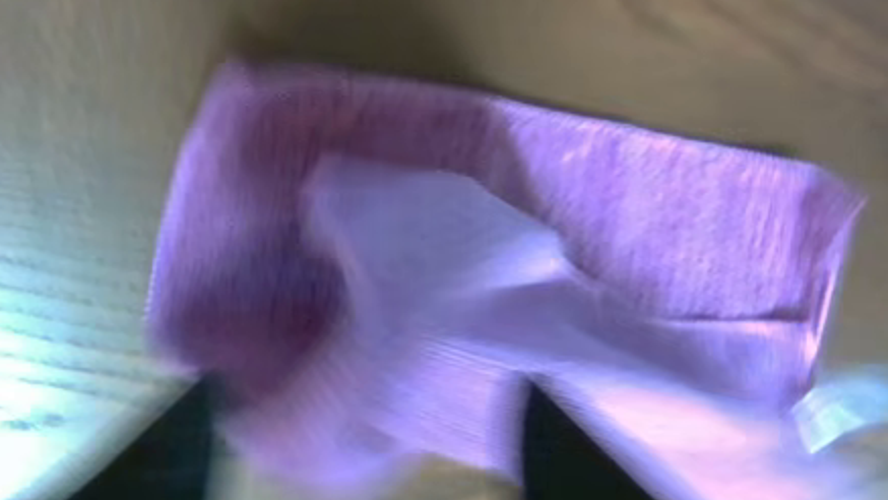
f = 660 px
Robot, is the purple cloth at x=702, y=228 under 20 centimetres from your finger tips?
no

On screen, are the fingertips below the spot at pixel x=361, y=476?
no

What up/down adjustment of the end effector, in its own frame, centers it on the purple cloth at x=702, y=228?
down: 7.8 centimetres

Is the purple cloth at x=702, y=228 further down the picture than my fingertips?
no

